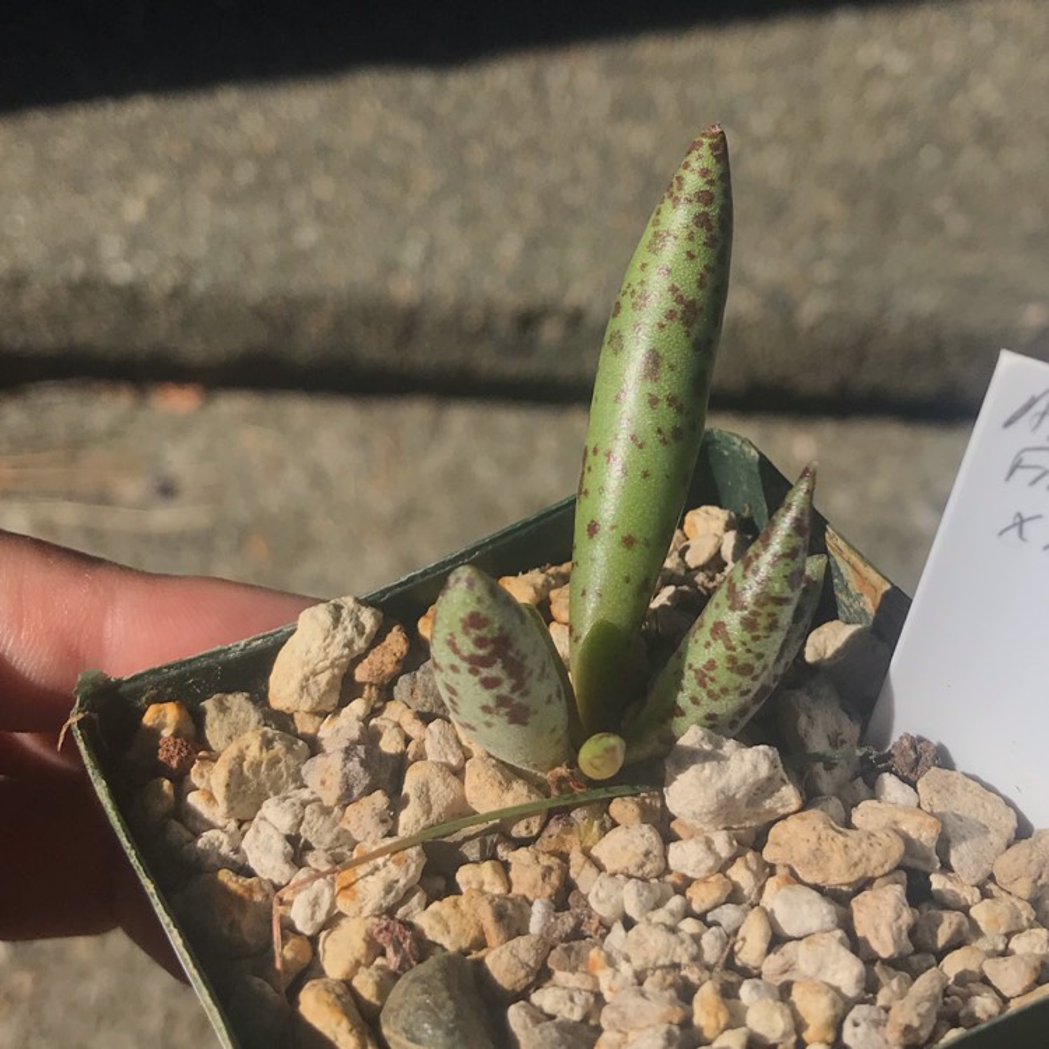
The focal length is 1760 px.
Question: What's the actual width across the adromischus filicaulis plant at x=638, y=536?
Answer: About 1.3 inches

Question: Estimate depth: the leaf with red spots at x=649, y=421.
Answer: About 6.2 inches

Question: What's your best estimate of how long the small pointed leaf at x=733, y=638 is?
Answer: About 1.2 inches

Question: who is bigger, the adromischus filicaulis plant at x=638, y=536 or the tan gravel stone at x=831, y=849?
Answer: The adromischus filicaulis plant

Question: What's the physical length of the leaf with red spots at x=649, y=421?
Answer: About 2.2 inches

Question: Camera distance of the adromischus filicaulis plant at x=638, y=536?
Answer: About 6.3 inches

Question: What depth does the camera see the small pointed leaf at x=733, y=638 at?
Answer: About 6.0 inches

